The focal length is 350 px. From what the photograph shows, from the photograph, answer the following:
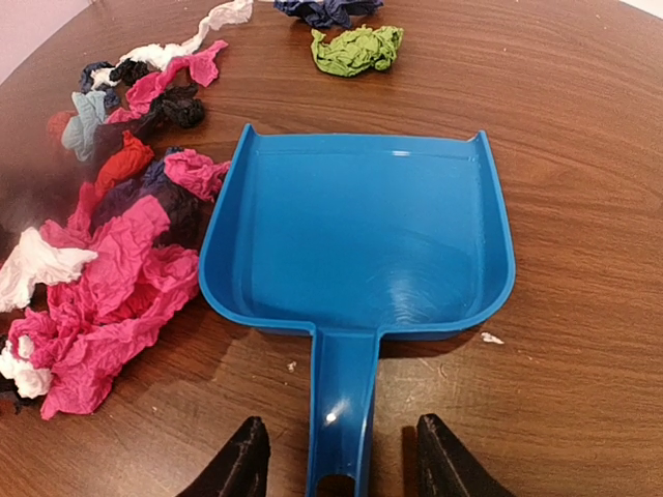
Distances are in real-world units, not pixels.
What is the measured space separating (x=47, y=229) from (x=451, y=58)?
0.881 ft

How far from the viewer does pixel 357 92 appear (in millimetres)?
201

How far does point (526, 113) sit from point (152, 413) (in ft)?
0.824

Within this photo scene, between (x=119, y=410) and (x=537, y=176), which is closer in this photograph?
(x=119, y=410)

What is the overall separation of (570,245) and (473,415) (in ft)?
0.293

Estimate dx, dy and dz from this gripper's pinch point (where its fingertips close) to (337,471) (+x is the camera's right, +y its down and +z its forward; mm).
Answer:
(-1, 14, 0)

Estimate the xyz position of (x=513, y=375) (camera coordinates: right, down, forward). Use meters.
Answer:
(0.066, 0.049, 0.115)

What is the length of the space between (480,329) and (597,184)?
11.2 centimetres

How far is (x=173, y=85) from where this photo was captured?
231 mm

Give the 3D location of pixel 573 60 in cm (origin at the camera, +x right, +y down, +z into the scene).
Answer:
(19.4, -15.3, 21.5)

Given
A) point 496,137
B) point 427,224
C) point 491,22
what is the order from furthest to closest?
1. point 491,22
2. point 496,137
3. point 427,224

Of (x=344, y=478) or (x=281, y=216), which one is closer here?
(x=344, y=478)

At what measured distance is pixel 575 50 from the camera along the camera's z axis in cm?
22.4

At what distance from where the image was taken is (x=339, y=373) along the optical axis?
0.343 feet

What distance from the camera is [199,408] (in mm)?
119

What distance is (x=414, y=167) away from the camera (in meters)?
0.162

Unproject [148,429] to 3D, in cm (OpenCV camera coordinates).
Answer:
(-7.6, 7.4, 11.5)

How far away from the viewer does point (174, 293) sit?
120 mm

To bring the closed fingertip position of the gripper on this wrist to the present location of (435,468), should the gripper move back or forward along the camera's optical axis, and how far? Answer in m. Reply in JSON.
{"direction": "back", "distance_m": 0.023}

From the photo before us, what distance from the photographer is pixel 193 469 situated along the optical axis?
0.107 m

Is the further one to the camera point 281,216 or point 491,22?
point 491,22

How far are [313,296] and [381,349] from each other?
34 mm

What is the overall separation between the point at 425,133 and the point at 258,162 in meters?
0.089

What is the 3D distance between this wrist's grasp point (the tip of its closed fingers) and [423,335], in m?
0.042

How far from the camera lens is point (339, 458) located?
0.308 ft

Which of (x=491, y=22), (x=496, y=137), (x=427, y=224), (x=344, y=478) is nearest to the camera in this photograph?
(x=344, y=478)

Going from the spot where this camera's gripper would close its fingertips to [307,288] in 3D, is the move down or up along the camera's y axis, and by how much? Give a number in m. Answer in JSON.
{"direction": "up", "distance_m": 0.038}
